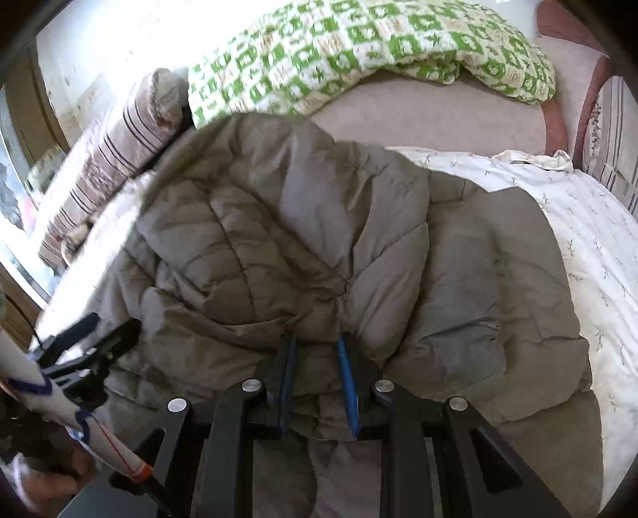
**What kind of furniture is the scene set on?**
A bed

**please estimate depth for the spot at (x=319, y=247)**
Roughly 144 mm.

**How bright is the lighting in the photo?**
Fairly bright, soft light

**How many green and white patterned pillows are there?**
There is one green and white patterned pillow.

